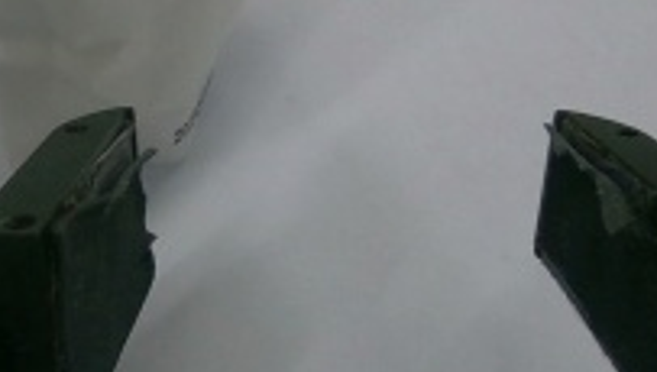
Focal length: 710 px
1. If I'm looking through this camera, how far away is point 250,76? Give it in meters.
Roughly 0.159 meters
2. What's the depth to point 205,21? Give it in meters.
Roughly 0.120 meters
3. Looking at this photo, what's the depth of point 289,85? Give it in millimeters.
Roughly 161 millimeters
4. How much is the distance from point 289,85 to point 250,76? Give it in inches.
Roughly 0.4 inches
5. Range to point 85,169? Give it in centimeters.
Roughly 8.1 centimeters
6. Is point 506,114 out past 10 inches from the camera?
No
